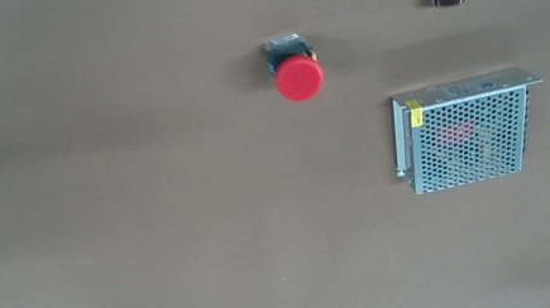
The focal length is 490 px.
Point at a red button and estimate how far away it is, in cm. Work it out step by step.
Location: (300, 76)
Opposite edges: (276, 77), (323, 77)
Size in pixels = 323 − 276 = 47 px
True size ≈ 3.8 cm
Distance = focal length × true size / size in pixels = 490 × 3.8 / 47 = 39.6 cm
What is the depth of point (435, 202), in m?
0.55
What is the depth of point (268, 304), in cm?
61.8
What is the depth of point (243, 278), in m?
0.59
